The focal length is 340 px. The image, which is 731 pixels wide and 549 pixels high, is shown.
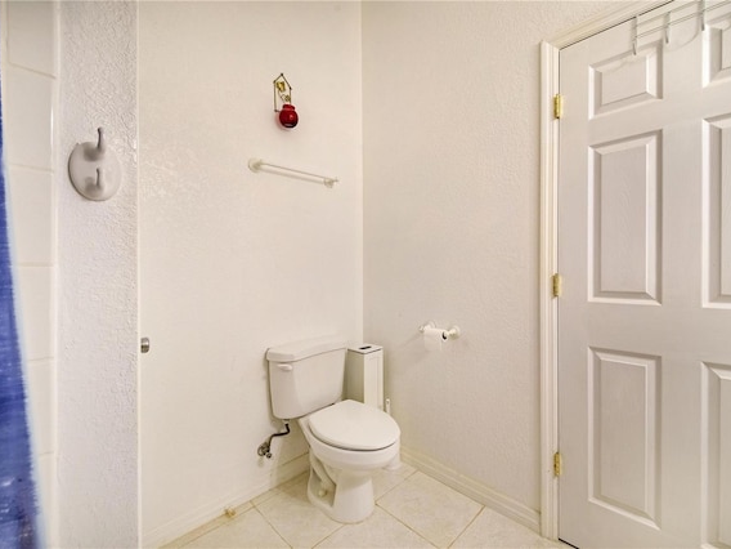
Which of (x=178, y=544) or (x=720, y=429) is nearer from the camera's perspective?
(x=720, y=429)

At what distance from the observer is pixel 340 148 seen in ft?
6.49

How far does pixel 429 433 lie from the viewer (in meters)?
1.78

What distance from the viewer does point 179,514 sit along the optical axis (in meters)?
1.43

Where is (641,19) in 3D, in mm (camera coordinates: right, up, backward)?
(936, 861, -1105)

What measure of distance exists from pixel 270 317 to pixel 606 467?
1.52m

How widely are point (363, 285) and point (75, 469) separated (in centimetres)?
161

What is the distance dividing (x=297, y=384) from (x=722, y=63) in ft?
6.34

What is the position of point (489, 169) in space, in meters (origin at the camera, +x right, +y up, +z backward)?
(0.56, 0.47, -1.51)

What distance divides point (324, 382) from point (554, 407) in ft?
3.43

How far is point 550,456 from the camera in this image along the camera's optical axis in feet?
4.36

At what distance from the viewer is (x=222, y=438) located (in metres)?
1.55

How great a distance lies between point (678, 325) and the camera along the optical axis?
1063 millimetres

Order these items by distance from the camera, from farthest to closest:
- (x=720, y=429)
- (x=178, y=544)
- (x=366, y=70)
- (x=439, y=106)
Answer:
(x=366, y=70), (x=439, y=106), (x=178, y=544), (x=720, y=429)

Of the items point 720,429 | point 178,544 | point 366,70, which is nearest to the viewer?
point 720,429

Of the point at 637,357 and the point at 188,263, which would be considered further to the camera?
the point at 188,263

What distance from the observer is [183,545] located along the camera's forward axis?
1375mm

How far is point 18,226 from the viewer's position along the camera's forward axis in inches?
19.8

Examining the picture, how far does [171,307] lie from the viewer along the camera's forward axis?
1.41 m

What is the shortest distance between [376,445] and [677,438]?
1.03 metres

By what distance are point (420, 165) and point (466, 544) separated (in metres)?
1.71

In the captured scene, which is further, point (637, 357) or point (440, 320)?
point (440, 320)

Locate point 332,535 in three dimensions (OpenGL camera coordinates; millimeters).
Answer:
(-131, -1065, -1404)
